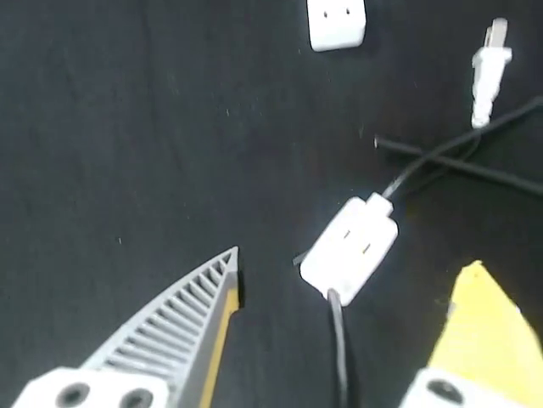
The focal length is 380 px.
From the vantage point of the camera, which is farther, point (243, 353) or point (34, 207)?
point (34, 207)

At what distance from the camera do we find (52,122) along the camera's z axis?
243mm

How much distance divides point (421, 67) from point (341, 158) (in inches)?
2.63

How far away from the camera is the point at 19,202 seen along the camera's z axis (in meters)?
0.241

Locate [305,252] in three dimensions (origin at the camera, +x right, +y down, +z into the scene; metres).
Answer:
(0.024, 0.030, 0.216)

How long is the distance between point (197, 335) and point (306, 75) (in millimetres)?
174

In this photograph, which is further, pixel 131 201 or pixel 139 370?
pixel 131 201

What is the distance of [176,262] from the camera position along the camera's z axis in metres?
0.226

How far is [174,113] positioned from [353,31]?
0.367ft

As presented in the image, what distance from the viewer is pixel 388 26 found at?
220 mm

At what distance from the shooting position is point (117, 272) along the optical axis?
230 millimetres

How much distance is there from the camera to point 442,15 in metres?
0.217

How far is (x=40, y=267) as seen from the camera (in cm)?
23.7

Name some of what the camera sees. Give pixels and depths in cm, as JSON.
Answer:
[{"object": "corded socket", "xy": [361, 238], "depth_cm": 19.6}]

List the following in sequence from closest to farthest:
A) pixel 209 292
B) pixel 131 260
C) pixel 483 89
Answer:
pixel 209 292 → pixel 483 89 → pixel 131 260

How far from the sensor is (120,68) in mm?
239

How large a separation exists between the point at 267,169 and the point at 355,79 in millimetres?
71

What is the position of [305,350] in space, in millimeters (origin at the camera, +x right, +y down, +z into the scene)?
(24, 83, 214)
